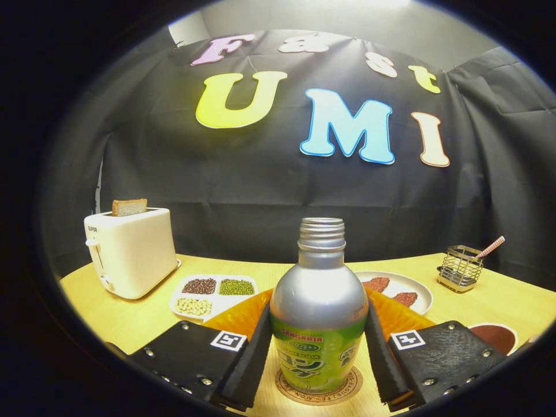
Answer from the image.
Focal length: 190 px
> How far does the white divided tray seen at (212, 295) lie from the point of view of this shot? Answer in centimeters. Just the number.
27.2
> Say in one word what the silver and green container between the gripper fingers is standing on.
Coaster
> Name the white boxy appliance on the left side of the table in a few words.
A white toaster
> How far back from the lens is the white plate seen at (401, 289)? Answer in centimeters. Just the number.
28.5
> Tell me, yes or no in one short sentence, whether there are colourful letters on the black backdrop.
Yes, there are colourful letters on the black backdrop.
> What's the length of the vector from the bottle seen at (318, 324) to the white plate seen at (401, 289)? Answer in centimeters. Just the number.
32.1
